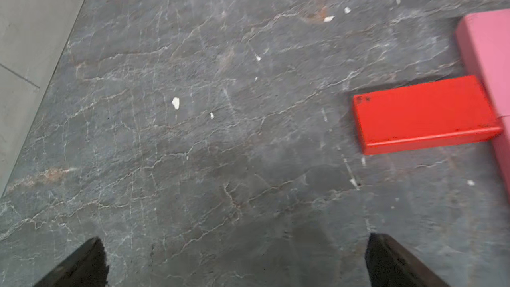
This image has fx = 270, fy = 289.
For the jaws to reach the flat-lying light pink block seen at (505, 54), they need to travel 14.2 cm to the right, 4.8 cm up and 7.4 cm forward.
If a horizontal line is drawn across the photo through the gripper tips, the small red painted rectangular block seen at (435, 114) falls above it.
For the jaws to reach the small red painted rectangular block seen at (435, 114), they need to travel 10.2 cm to the right, 2.3 cm up and 5.8 cm forward.
